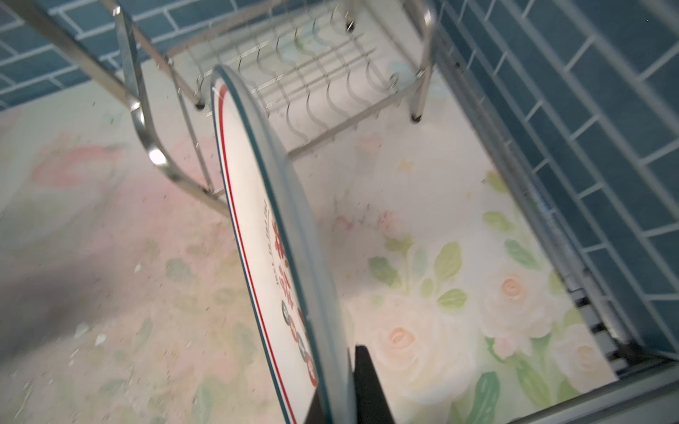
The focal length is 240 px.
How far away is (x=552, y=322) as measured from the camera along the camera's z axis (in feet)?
0.941

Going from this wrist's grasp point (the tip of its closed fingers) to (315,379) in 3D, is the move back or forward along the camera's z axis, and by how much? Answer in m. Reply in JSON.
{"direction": "back", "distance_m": 0.037}

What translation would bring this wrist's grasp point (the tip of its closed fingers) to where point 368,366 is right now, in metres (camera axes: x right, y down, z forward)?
(0.008, -0.004, -0.015)

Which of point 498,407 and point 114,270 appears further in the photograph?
point 114,270

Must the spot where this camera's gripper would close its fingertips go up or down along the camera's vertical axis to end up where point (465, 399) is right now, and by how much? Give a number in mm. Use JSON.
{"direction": "down", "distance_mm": 140}

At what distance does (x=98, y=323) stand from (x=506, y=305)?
0.551 metres

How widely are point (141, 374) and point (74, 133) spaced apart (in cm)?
44.0

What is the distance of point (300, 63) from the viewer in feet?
1.452

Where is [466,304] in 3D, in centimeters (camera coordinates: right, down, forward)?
(15.6, 9.9, 29.9)

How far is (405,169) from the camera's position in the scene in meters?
0.362

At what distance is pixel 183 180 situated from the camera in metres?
0.260

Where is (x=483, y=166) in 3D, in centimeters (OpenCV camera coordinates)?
(20.9, -7.4, 35.4)

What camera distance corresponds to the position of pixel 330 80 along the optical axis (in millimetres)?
423

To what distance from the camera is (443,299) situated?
30.3 centimetres

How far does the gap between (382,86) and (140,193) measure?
439 mm

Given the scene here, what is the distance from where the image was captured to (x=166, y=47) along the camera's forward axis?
0.517 meters

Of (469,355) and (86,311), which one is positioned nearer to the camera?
(469,355)

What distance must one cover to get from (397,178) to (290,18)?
0.394 m

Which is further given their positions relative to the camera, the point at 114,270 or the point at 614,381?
the point at 114,270

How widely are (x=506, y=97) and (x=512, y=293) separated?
280 millimetres

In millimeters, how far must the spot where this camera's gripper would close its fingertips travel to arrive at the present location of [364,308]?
222

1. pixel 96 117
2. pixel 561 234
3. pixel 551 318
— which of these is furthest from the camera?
pixel 96 117

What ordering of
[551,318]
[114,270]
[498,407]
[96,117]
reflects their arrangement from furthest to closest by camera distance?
[96,117] → [114,270] → [551,318] → [498,407]

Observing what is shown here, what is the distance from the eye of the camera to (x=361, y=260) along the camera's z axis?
0.326 meters

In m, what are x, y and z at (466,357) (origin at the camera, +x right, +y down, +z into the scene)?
(0.148, 0.152, 0.282)

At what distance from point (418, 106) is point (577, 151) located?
0.203 metres

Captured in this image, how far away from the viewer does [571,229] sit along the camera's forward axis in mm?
325
